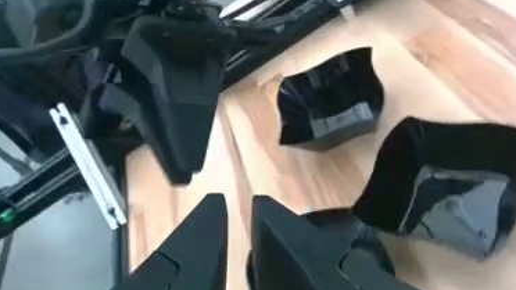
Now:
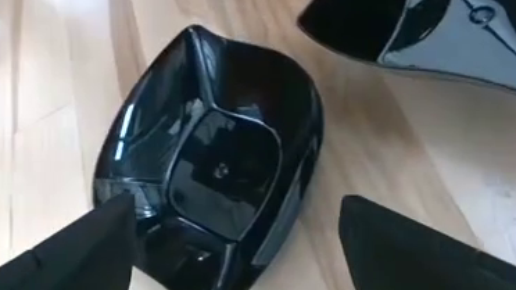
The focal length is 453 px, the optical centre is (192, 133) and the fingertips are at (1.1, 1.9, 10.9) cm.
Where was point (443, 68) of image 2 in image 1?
[427, 235]
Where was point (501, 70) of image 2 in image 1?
[461, 237]
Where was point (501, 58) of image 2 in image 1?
[461, 231]
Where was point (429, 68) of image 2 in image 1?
[421, 235]
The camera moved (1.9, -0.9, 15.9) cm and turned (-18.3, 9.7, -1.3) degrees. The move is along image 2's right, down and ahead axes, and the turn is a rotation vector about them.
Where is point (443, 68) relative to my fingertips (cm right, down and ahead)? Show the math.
In image 1: (427, 235)
Lens distortion: small
Without the rotation = (427, 235) rotated by (18.3, -9.7, 1.3) degrees = (332, 90)
Disparity in x = 332 − 443 = -111 px
Pixels from centre = 332 − 192 = 140 px
Depth = (focal length × move right − pixels from centre × move ahead) / disparity = (453 × 1.9 − 140 × 15.9) / (-111) = (860.7 − 2226) / (-111) = -1365.3 / (-111) = 12.3 cm
Right of the camera = (x − centre x) × depth / focal length = (443 − 192) × 12.3 / 453 = 6.8 cm
Down from the camera = (y − centre y) × depth / focal length = (68 − 133) × 12.3 / 453 = -1.8 cm
From the fingertips = (right, down, depth) − fingertips = (6.8, -1.8, 12.3) − (1.1, 1.9, 10.9) = (5.7, -3.7, 1.4) cm
Between the fingers? no
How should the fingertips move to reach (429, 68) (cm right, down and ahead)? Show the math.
In image 1: (421, 235)
Lens distortion: small
Without the rotation = (421, 235) rotated by (18.3, -9.7, 1.3) degrees = (327, 90)
Disparity in x = 327 − 429 = -102 px
Pixels from centre = 327 − 192 = 135 px
Depth = (focal length × move right − pixels from centre × move ahead) / disparity = (453 × 1.9 − 135 × 15.9) / (-102) = (860.7 − 2146.5) / (-102) = -1285.8 / (-102) = 12.6 cm
Right of the camera = (x − centre x) × depth / focal length = (429 − 192) × 12.6 / 453 = 6.6 cm
Down from the camera = (y − centre y) × depth / focal length = (68 − 133) × 12.6 / 453 = -1.8 cm
From the fingertips = (right, down, depth) − fingertips = (6.6, -1.8, 12.6) − (1.1, 1.9, 10.9) = (5.5, -3.7, 1.7) cm
Between the fingers? no
